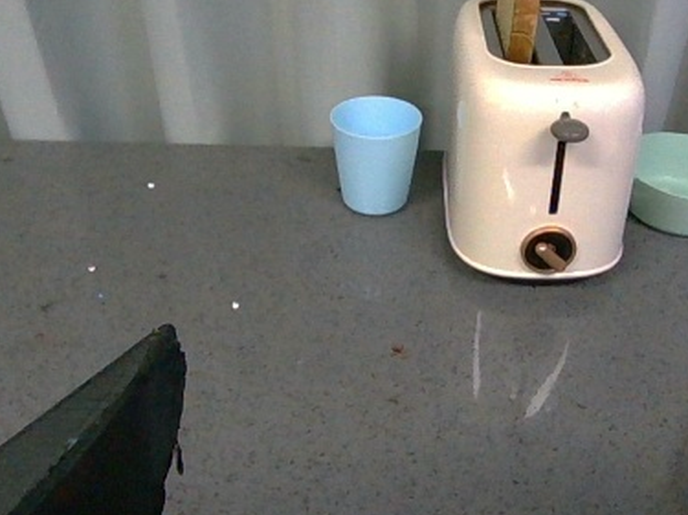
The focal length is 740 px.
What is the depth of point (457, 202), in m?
0.561
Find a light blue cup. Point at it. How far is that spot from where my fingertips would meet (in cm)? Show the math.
Where the fingertips would meet: pixel (481, 353), depth ≈ 10.2 cm
Light blue cup: pixel (375, 156), depth ≈ 60.7 cm
Forward = object depth - fingertip depth = 60.7 - 10.2 = 50.5 cm
Right of the fingertips ≈ -4.4 cm
Down from the fingertips ≈ -5.7 cm
Distance = sqrt(forward^2 + right^2 + down^2) = sqrt(50.5^2 + (-4.4)^2 + (-5.7)^2) = 51.0 cm
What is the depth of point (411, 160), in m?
0.632
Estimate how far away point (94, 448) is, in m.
0.075
